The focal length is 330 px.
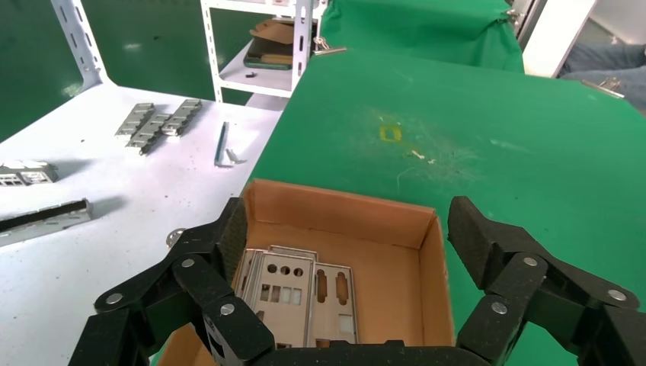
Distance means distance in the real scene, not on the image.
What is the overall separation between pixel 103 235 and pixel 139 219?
0.048m

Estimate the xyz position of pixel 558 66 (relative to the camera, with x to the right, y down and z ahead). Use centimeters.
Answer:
(113.6, -58.4, 159.2)

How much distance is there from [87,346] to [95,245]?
43.7 cm

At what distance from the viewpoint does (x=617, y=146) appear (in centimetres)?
50.4

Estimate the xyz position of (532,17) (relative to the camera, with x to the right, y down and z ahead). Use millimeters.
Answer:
(940, -764, 1475)

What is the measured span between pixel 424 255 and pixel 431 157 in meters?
0.175

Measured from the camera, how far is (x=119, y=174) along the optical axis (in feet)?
1.762

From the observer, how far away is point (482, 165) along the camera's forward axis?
44.2 cm

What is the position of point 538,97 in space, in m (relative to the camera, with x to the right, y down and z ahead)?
(0.392, -0.164, 0.599)

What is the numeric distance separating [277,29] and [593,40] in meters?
2.663

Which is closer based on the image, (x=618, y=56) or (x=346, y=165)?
(x=346, y=165)

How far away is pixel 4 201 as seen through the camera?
0.478m

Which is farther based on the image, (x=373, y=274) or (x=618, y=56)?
(x=618, y=56)

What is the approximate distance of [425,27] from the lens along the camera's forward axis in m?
1.077

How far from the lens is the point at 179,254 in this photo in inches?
4.57

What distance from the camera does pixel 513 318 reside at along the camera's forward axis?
0.084 metres

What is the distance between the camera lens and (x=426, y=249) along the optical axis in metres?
0.310

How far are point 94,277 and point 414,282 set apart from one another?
0.378m

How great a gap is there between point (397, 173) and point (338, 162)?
0.246ft

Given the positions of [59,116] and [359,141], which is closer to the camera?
[359,141]

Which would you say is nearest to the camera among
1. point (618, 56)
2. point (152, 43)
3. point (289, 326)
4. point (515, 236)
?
point (515, 236)

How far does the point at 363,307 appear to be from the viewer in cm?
28.7

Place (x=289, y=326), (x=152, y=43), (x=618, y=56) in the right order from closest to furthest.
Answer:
(x=289, y=326) < (x=618, y=56) < (x=152, y=43)
